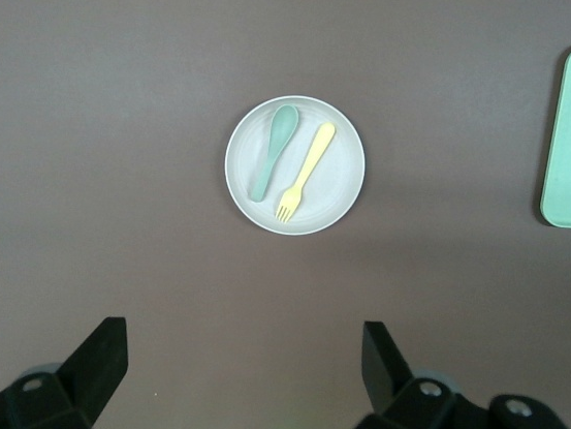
Query: Approaching the plate at (330, 192): gripper down or up in the image?
Result: up
Query: Vertically in the frame, which direction is the spoon at (286, 116) from the plate at (330, 192): down or up?
Result: up
Query: How do I get the fork at (291, 198) to the location of the spoon at (286, 116)? Answer in camera directions: left/right, up/down, forward/back. Give it in centimeters.
Result: 0.8 left / 11.8 up / 2.1 back
Query: To keep away from the plate at (330, 192), should the gripper head left or head right?
Result: left
